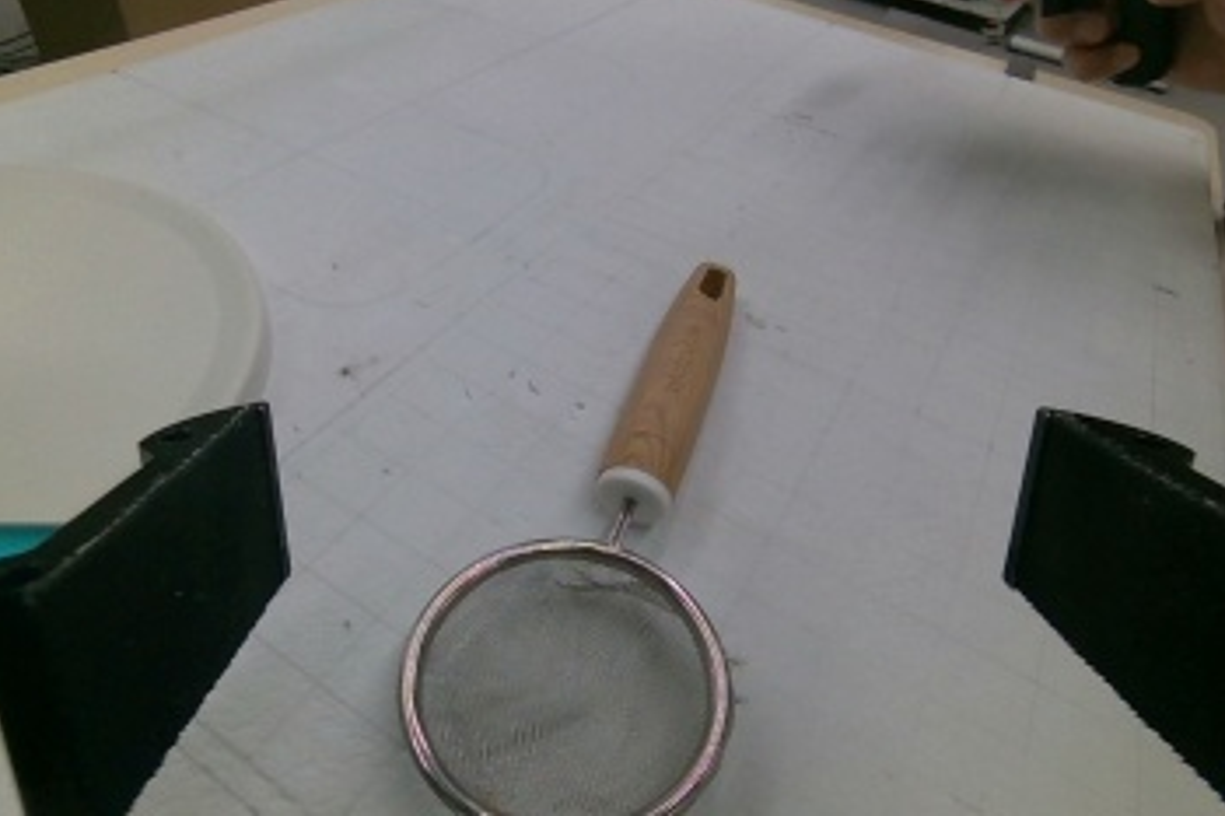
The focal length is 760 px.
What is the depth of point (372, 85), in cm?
40.4
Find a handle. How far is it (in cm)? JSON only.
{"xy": [656, 436], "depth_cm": 21.1}
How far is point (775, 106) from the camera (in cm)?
44.6
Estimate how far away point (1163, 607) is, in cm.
7.3
